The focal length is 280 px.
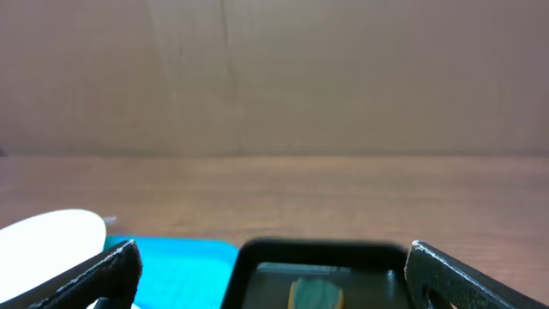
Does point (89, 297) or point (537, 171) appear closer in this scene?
point (89, 297)

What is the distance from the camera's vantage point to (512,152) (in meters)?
0.57

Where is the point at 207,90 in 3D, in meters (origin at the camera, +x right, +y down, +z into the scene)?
(-0.142, -0.138, 0.611)

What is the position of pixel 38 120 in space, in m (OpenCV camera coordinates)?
(-0.609, -0.085, 0.717)

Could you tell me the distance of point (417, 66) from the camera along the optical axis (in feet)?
1.73

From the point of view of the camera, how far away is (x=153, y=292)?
0.32 m

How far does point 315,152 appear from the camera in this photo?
63.5 cm

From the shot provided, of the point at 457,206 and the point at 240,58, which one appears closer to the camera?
the point at 457,206

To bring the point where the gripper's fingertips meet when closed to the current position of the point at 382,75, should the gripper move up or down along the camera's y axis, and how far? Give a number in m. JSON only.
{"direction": "up", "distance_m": 0.188}

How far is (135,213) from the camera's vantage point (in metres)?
0.47

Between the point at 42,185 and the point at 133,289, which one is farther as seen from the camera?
the point at 42,185

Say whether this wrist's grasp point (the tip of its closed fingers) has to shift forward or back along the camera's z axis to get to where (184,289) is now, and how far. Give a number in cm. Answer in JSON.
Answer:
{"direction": "forward", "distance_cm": 22.0}

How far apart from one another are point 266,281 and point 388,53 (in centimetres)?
45.7

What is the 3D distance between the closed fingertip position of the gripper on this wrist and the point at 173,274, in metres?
0.29

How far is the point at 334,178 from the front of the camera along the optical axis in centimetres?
53.5

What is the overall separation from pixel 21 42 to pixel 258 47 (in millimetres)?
551

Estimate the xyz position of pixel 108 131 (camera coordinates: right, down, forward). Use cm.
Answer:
(-41.3, -5.4, 69.8)

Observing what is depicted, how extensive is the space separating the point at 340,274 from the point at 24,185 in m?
0.68

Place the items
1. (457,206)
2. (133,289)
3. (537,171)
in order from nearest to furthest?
(133,289)
(457,206)
(537,171)

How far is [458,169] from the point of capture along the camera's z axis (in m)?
0.53

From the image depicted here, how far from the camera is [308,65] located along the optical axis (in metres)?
0.56

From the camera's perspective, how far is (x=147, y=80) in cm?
62.2

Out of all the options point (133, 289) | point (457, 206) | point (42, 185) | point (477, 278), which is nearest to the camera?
point (477, 278)

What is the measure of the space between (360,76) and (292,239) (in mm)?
373

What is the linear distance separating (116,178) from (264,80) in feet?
1.26

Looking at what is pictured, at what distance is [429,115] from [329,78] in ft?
0.71

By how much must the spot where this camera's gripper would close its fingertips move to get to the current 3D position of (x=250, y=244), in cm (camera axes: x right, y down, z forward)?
(-2.4, 7.0, 22.6)
